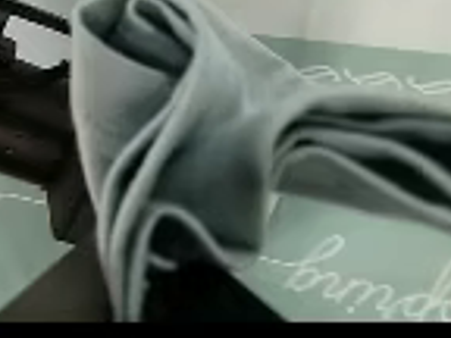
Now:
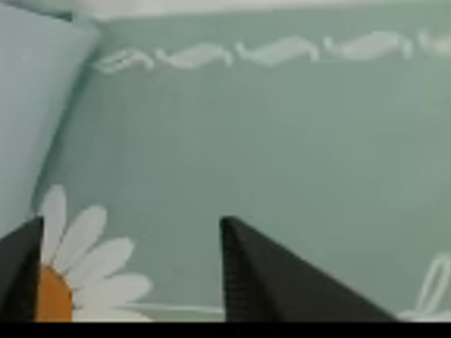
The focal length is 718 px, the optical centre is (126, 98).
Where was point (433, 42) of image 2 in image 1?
out of view
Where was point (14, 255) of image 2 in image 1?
on the gripper
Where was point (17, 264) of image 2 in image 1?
on the gripper
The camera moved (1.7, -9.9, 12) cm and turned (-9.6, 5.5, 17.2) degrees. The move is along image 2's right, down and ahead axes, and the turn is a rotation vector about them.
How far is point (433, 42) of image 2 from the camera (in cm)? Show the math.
In image 1: out of view, so can't triangulate
Estimated depth ≈ 27.9 cm
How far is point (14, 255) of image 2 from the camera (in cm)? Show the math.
In image 1: it moves with the camera, so can't triangulate
Estimated depth ≈ 16.3 cm
